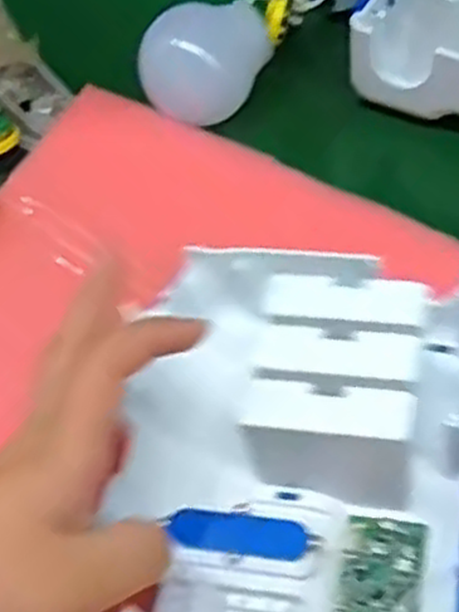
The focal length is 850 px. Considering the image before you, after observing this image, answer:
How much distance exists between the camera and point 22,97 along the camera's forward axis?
1.640 ft

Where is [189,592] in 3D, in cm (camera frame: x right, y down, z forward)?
(-1.5, 10.6, 30.3)

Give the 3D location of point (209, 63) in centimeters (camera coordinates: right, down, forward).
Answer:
(-0.9, -12.5, 46.2)

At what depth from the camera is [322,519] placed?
314 millimetres

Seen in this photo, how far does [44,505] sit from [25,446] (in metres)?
0.022

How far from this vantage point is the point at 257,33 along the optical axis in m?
0.472

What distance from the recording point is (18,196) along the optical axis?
45.6 cm

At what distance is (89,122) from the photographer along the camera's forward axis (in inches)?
18.77

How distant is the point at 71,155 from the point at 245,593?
0.266m

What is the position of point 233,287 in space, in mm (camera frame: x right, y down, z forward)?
(2, -7, 357)

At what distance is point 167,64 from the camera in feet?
1.505

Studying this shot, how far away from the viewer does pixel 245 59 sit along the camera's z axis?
471mm

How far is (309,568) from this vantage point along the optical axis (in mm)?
302

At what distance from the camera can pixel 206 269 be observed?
1.183 ft
